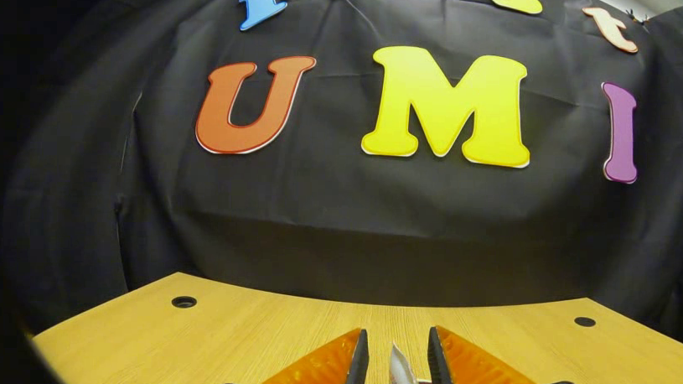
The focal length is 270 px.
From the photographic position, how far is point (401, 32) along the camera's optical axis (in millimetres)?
533

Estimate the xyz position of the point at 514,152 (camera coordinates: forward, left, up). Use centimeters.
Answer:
(45.4, -34.1, 10.3)

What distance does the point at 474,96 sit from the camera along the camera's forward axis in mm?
481

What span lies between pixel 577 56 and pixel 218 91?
3.184 feet

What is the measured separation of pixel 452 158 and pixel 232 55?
0.64 m

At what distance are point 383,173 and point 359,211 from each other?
91mm

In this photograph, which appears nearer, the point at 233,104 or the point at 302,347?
the point at 302,347

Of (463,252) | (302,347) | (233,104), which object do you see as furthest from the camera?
(233,104)

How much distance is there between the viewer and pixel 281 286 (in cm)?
48.8

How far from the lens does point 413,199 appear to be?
18.74 inches

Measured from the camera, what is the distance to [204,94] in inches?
23.15

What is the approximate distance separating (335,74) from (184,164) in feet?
1.35

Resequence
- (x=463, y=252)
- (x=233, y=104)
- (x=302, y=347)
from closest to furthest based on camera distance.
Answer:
(x=302, y=347)
(x=463, y=252)
(x=233, y=104)

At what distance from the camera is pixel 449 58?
1.647 ft

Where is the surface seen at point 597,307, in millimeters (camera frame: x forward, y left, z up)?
(328, -547, -276)

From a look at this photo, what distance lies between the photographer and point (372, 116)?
51.5 cm

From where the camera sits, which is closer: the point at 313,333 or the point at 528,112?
the point at 313,333

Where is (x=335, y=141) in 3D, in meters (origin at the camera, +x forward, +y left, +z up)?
(0.516, 0.014, 0.112)

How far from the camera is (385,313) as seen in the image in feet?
1.38

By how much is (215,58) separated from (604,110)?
1.05 m

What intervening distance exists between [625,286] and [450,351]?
0.76m

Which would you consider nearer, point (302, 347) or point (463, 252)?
point (302, 347)

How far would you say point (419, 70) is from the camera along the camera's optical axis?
0.51m
